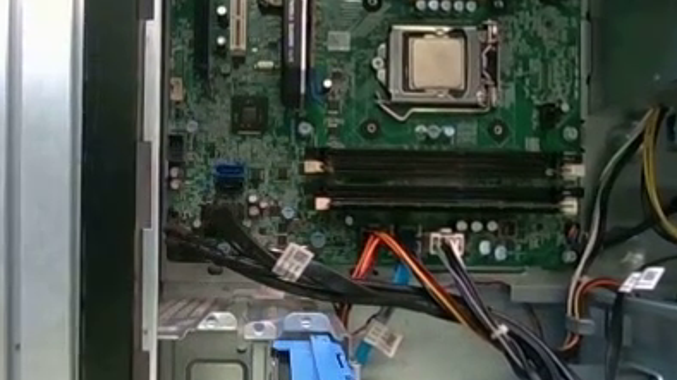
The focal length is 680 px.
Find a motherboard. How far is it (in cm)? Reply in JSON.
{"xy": [375, 14], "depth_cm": 39.8}
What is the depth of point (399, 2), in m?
0.40
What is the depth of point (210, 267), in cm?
40.6
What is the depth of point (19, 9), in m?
0.41
